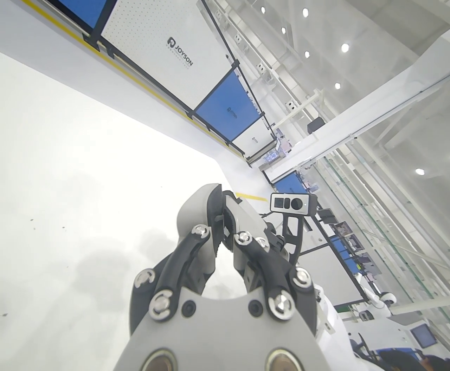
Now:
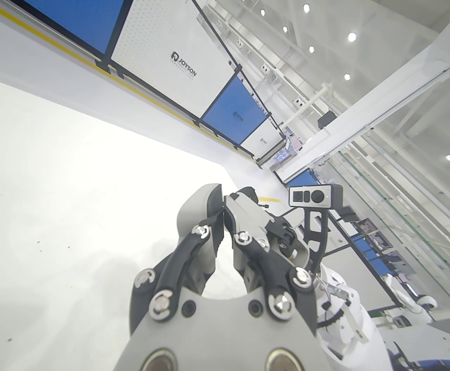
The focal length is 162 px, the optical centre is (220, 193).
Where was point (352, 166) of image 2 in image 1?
[334, 172]
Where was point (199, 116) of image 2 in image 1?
[193, 108]
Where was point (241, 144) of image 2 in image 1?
[233, 141]
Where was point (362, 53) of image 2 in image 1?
[354, 64]
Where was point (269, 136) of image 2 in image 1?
[261, 135]
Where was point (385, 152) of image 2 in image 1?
[364, 161]
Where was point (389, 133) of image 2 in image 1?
[369, 144]
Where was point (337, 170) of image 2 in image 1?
[321, 174]
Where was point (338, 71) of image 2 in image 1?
[330, 79]
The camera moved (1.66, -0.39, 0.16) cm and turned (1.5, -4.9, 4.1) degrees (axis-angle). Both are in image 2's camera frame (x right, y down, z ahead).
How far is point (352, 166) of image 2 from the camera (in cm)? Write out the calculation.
In image 1: (334, 172)
Lens distortion: small
With the camera's turn undone = (334, 172) rotated by (-1.5, 4.9, -4.1) degrees = (354, 166)
Disparity in x = 354 − 352 = 2 px, too small to triangulate
Depth ≈ 396.9 cm
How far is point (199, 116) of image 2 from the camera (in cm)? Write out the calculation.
In image 1: (193, 108)
Lens distortion: small
With the camera's turn undone = (193, 108) rotated by (-1.5, 4.9, -4.1) degrees = (202, 116)
Disparity in x = 202 − 199 = 3 px, too small to triangulate
Depth ≈ 220.3 cm
